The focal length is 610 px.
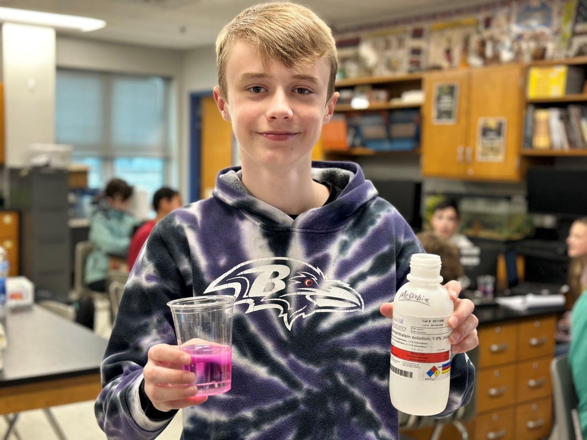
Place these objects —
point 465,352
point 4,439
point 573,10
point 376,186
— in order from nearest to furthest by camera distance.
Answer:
1. point 465,352
2. point 4,439
3. point 573,10
4. point 376,186

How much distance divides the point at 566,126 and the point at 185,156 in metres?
6.60

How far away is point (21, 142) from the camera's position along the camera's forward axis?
7.39 metres

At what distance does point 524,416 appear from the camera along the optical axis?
11.6 feet

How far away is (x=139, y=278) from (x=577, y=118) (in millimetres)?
4747

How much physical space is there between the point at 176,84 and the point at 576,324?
8772mm

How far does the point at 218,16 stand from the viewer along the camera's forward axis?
7.19m

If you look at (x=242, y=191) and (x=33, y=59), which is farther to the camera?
(x=33, y=59)

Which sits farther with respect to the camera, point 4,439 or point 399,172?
point 399,172

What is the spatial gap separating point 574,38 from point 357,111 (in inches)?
91.8

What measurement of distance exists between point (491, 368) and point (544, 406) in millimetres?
641

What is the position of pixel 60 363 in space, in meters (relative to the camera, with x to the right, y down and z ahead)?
(-0.81, 0.50, 2.11)

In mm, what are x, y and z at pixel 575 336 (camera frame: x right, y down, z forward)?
(1074, 444, 2318)

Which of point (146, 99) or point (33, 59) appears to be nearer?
point (33, 59)

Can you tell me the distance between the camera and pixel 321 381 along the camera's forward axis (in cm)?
103

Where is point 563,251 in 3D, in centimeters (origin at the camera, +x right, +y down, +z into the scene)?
(218, 25, 491)

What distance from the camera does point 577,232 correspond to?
386 centimetres

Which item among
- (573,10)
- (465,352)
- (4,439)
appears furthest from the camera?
(573,10)

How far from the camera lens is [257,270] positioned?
107cm

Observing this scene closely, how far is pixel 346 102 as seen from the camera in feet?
22.4

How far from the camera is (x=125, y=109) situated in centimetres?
988

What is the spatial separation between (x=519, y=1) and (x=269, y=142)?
544cm

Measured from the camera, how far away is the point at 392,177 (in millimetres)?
7004
